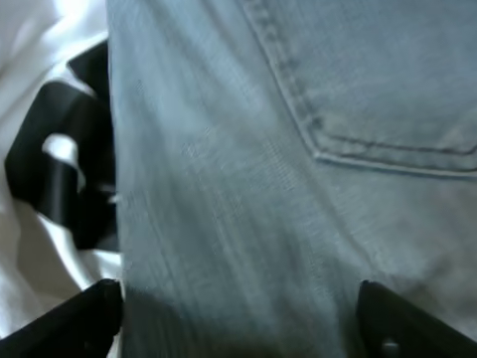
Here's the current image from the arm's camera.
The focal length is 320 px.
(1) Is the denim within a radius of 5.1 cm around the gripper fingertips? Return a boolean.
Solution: False
